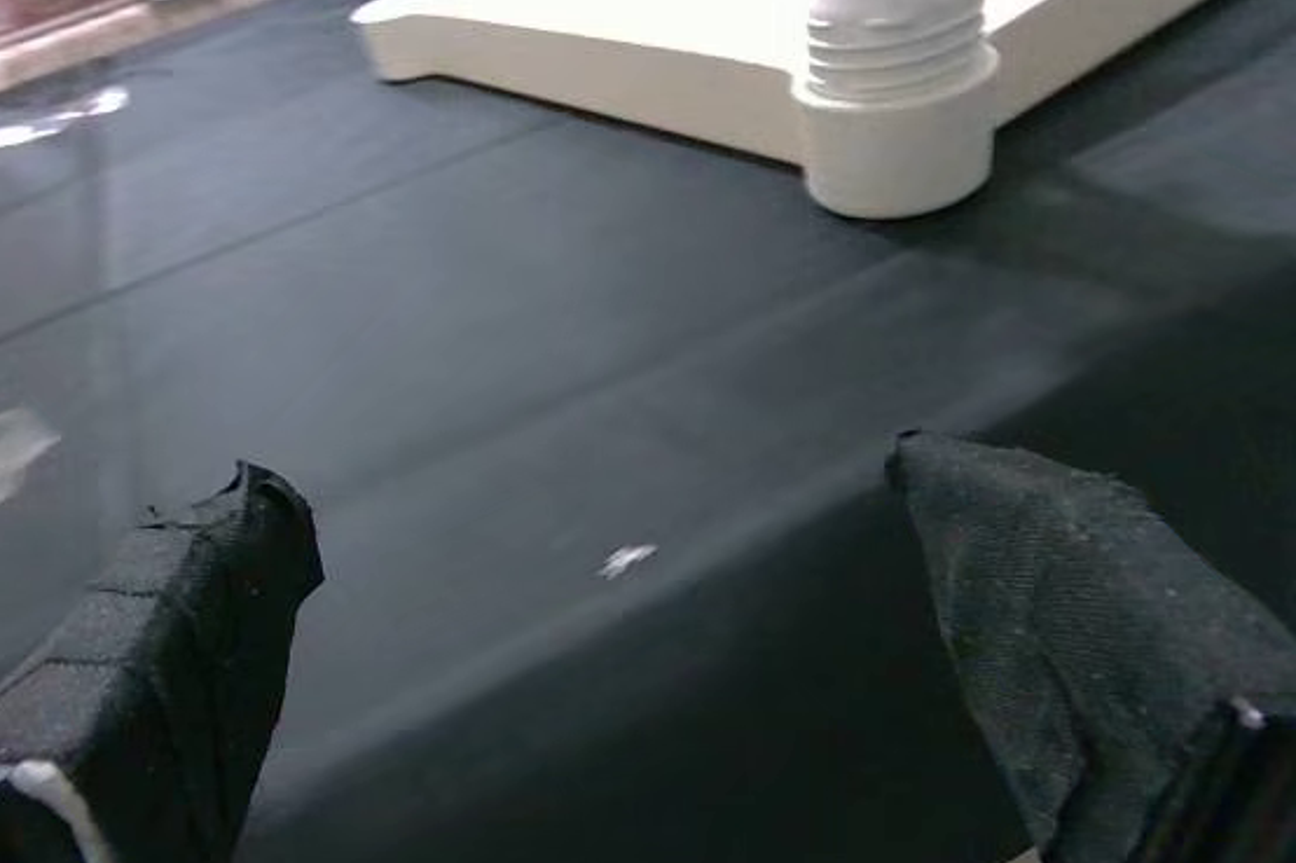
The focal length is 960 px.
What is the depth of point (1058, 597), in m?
0.076
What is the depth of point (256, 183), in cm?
43.4
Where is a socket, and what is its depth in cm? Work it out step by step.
Pixel: (899, 134)
Edges: (808, 25), (983, 25)
Span in the image = 983 - 808 = 175 px
Actual span ≈ 4.3 cm
Depth = focal length × actual span / span in the image = 960 × 4.3 / 175 = 23.6 cm
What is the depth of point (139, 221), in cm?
43.4
